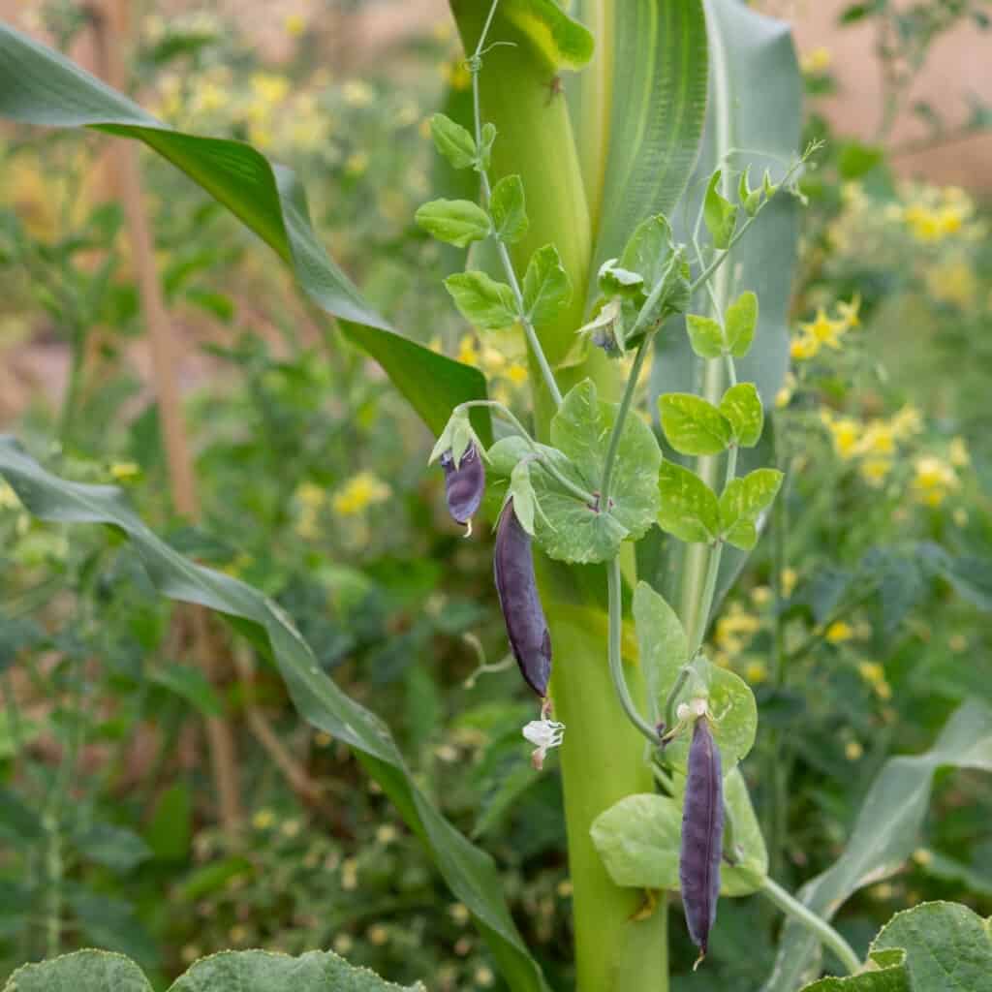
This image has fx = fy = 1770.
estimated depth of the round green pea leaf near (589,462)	50.7 centimeters.
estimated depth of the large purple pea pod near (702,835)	47.7 centimeters.
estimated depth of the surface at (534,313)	51.0 centimeters.
